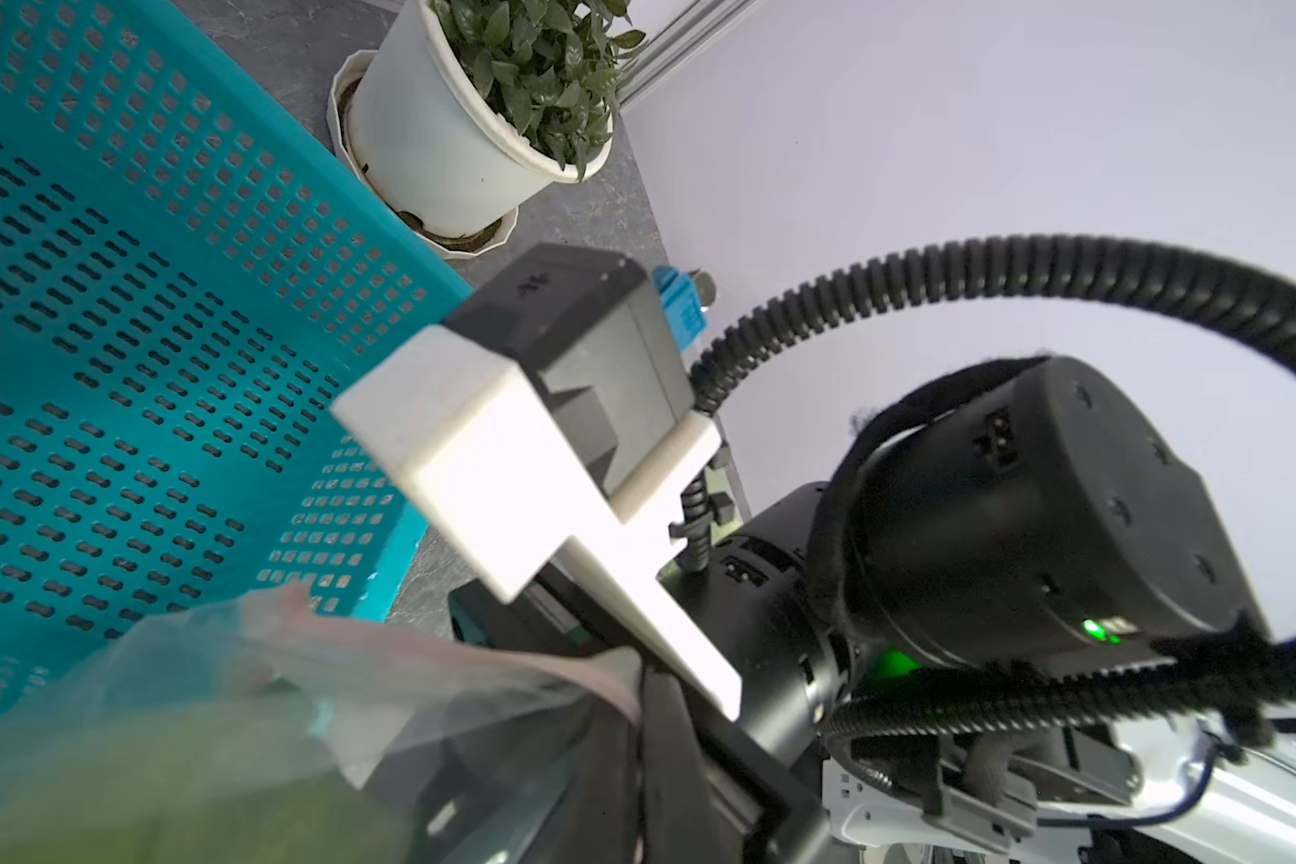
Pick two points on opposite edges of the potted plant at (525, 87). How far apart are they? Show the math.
Physical size ≈ 15.6 cm
Opposite edges: (383, 43), (612, 115)
Size in pixels = √((612 − 383)² + (115 − 43)²) = 240 px
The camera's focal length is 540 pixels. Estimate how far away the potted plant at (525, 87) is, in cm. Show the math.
Distance = focal length × physical size / size in pixels = 540 × 15.6 / 240 = 35.1 cm
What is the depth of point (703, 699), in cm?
10.1
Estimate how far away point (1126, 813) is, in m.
0.18
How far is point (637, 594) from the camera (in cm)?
9.2
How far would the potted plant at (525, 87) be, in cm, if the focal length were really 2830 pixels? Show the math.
Distance = focal length × physical size / size in pixels = 2830 × 15.6 / 240 = 183.9 cm
